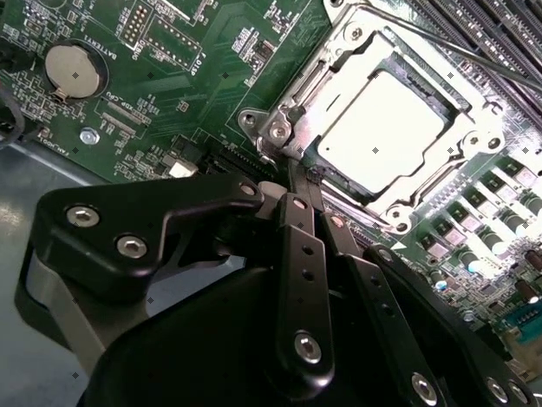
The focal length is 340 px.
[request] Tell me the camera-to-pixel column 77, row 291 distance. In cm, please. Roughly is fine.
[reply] Around 7 centimeters
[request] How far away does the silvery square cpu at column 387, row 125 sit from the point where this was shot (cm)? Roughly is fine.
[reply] Around 14 centimeters
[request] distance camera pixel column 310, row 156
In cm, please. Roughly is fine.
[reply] Around 15 centimeters
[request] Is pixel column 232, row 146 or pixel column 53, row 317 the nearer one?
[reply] Pixel column 53, row 317
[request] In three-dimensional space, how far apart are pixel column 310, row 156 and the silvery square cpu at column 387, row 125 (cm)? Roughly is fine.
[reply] Around 3 centimeters
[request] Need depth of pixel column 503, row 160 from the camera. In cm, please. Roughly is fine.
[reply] Around 16 centimeters
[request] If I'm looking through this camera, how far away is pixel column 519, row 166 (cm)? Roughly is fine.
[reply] Around 15 centimeters
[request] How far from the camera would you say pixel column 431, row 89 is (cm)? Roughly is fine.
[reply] Around 14 centimeters
